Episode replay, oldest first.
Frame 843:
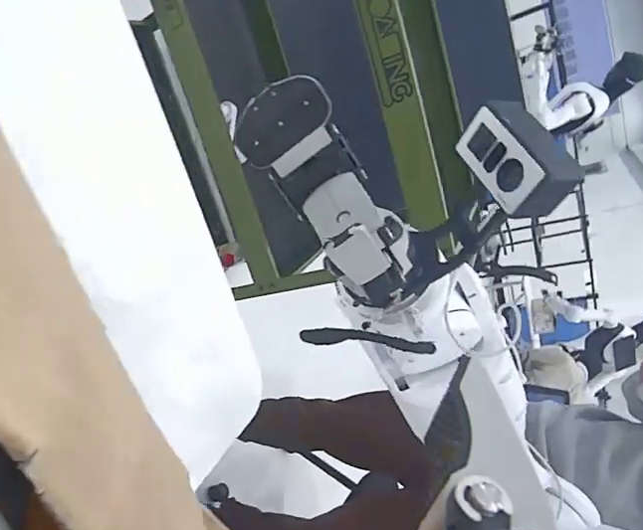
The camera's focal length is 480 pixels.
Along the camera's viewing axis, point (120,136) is 44.3 centimetres out.
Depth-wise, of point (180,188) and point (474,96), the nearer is point (180,188).
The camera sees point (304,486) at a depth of 167.7 centimetres.
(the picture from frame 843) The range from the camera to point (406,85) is 75.6 centimetres.
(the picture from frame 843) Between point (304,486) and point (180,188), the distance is 147.6 centimetres.
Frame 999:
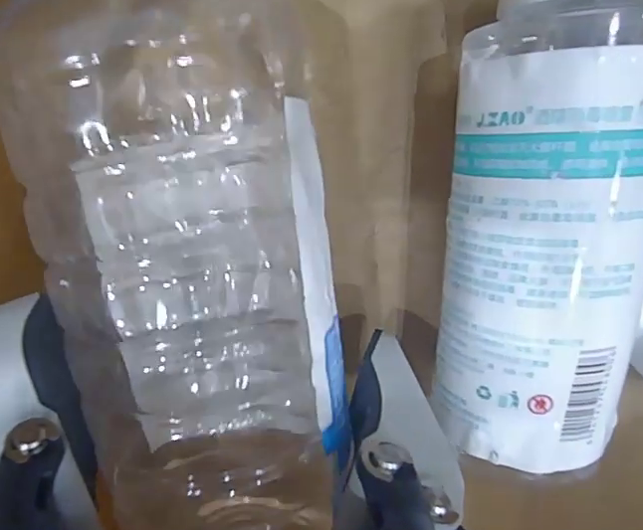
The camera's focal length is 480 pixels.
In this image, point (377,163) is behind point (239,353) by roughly 4.3 centimetres.
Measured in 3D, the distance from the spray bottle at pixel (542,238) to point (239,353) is 5.8 centimetres.
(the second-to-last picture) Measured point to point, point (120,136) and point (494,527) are 45.4 centimetres apart.
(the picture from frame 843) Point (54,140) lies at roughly 37.5 centimetres from the camera.
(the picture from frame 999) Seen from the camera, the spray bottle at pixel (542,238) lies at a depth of 9.4 centimetres.
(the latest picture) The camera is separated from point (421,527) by 7.8 centimetres.
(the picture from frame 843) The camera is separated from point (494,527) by 8.0 centimetres.
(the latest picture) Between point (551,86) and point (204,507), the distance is 10.0 centimetres.
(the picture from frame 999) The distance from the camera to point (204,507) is 9.2 centimetres.
